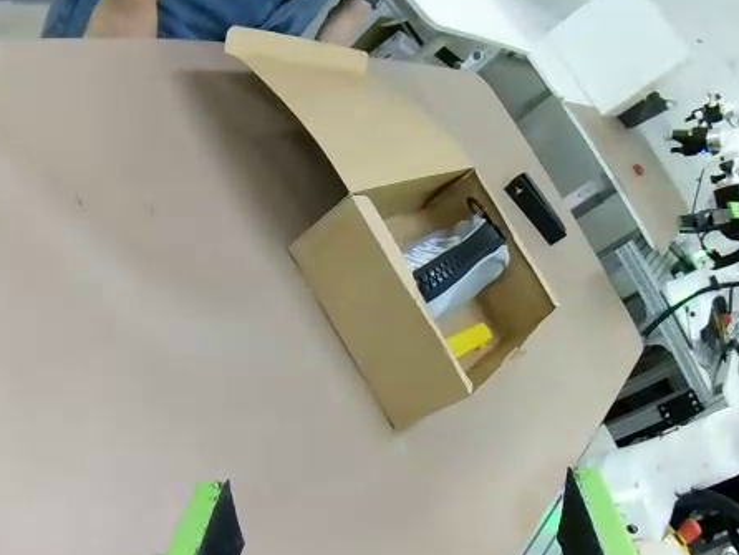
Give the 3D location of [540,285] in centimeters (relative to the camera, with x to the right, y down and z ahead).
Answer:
(18.6, 0.8, 63.4)

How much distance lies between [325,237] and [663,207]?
214.6cm

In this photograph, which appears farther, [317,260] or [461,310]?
[461,310]

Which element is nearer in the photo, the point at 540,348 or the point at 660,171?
the point at 540,348

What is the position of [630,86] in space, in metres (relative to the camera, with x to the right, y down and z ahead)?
(1.023, -0.754, 2.133)

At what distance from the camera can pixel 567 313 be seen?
0.835m

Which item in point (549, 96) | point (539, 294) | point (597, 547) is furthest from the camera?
point (549, 96)

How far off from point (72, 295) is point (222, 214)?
0.157m

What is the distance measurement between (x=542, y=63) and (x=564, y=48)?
1.037ft

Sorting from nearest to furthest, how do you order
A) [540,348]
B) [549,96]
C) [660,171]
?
[540,348] < [549,96] < [660,171]

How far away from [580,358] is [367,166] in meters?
0.474

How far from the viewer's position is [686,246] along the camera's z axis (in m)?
2.259

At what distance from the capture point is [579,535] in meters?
0.119

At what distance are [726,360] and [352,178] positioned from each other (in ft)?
6.607

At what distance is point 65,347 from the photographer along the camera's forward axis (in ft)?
1.103

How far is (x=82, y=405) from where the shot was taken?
326 millimetres

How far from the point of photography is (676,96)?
2907 mm

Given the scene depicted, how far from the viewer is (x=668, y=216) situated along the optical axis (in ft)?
7.324

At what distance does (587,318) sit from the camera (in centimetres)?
88.0

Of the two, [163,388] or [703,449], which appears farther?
[703,449]

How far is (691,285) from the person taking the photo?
1861mm

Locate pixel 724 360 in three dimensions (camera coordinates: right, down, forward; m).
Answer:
(1.310, 0.290, 1.933)

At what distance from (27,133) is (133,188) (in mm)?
93
